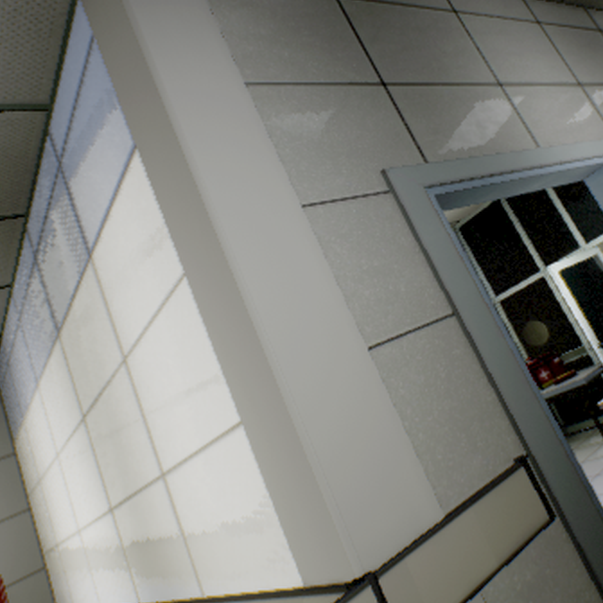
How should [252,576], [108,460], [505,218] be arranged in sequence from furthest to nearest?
[505,218], [108,460], [252,576]

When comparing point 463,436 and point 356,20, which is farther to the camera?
point 356,20

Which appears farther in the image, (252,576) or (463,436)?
(252,576)

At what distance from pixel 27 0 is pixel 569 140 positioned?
250cm

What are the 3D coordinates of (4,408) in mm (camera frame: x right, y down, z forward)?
(-2678, 914, 5942)

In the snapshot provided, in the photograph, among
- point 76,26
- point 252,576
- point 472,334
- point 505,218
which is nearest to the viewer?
point 472,334

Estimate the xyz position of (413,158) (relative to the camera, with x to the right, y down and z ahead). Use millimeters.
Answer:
(439, -557, 2138)

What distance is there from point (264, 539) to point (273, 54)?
5.26ft

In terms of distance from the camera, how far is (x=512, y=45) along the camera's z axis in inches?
115

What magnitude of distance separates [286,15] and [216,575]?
210 centimetres

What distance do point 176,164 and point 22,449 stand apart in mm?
4609

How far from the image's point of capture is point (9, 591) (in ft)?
18.0

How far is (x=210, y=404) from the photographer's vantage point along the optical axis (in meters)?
1.99

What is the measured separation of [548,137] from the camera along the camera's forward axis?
105 inches

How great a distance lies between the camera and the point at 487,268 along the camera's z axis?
8.21 m

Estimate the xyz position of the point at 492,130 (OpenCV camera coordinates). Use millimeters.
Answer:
(883, -790, 2470)

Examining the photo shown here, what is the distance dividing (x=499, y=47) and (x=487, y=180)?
3.48 ft

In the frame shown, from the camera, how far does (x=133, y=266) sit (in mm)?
2313

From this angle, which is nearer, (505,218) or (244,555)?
(244,555)

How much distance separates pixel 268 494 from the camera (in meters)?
1.79

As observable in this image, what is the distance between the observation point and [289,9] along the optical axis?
2.16 meters

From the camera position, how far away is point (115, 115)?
6.99ft

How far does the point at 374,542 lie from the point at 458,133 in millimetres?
1634
